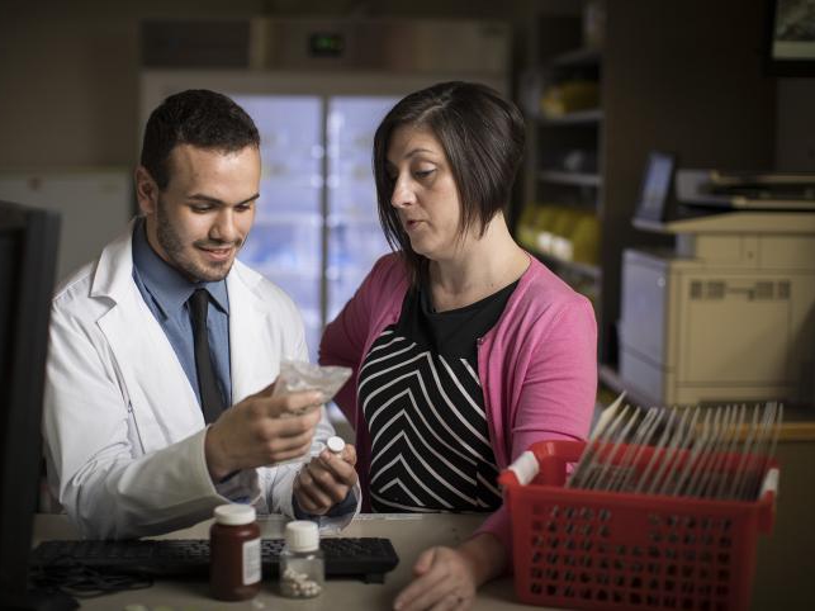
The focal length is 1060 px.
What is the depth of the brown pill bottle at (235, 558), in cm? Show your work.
Endpoints: (236, 503), (235, 601)
Real span ≈ 13.3 cm
Span in pixels = √((236 − 235)² + (601 − 503)²) = 98 px
Depth = focal length × real span / span in pixels = 1060 × 13.3 / 98 = 143.9 cm
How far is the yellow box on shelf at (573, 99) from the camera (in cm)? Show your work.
Endpoints: (540, 104), (599, 92)
Real span ≈ 29.4 cm
Span in pixels = √((599 − 540)² + (104 − 92)²) = 60 px
Depth = focal length × real span / span in pixels = 1060 × 29.4 / 60 = 519.4 cm
